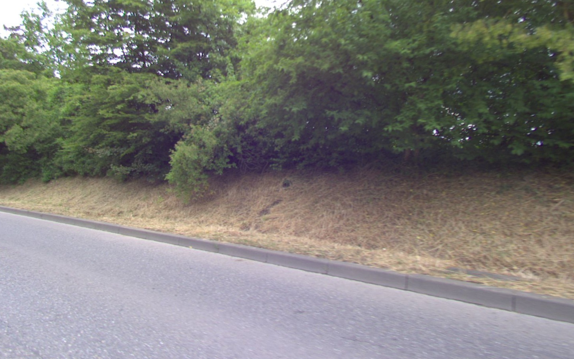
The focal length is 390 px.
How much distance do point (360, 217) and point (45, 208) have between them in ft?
32.8

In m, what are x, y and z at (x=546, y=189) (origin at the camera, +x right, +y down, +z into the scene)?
(3.97, 0.13, 6.50)

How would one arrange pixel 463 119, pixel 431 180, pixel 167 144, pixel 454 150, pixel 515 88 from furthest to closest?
pixel 167 144, pixel 454 150, pixel 431 180, pixel 515 88, pixel 463 119

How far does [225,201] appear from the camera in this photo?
31.3ft

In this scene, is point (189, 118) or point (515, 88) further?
point (189, 118)

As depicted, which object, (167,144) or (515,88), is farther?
(167,144)

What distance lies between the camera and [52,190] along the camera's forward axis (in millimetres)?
15562

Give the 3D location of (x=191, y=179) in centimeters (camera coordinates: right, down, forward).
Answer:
(-232, -1, 942)

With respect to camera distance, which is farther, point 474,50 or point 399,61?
point 399,61

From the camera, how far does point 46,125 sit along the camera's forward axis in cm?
1585

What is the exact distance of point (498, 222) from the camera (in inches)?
243

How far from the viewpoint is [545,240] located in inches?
220

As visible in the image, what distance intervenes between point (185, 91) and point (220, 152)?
67.1 inches

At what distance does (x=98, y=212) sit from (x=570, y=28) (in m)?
11.5

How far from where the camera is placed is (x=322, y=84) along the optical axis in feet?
23.2

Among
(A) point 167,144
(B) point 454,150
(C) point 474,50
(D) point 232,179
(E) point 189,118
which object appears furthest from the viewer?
(A) point 167,144

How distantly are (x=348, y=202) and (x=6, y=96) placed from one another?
16840 millimetres

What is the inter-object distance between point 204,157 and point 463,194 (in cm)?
586

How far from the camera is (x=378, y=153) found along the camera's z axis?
8916 millimetres

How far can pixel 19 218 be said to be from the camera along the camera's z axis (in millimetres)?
10674

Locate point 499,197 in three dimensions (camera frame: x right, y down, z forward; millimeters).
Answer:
(3378, 265, 6702)

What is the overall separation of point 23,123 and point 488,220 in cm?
1833

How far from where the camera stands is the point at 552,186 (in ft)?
21.4
